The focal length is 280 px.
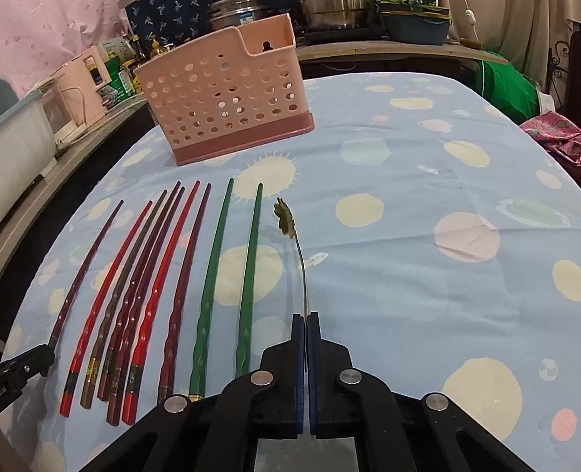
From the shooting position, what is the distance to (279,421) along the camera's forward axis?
62 millimetres

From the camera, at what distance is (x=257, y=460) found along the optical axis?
99 millimetres

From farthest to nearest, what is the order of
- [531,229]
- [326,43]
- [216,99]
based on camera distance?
[326,43]
[216,99]
[531,229]

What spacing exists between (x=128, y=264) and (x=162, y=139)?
32.9cm

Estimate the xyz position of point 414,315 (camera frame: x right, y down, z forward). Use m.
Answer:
(0.066, 0.042, 0.133)

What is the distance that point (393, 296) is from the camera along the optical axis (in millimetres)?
144

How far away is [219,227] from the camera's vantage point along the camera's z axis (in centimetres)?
21.9

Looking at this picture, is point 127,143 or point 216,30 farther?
point 216,30

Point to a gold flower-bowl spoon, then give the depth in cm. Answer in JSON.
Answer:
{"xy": [289, 232], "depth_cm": 19.6}

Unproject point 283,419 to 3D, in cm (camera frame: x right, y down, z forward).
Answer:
(-0.3, 4.9, 6.2)

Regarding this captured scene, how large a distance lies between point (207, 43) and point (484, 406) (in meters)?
0.36

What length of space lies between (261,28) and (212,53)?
3.17 inches

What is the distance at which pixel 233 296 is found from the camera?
0.568ft

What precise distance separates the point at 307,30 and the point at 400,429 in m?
1.10

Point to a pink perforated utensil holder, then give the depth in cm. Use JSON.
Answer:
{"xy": [226, 93], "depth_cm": 27.4}

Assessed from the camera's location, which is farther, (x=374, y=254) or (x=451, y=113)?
(x=451, y=113)

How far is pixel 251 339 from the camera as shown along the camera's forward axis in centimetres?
14.7

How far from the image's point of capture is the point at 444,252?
0.15 m

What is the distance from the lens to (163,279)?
197 mm
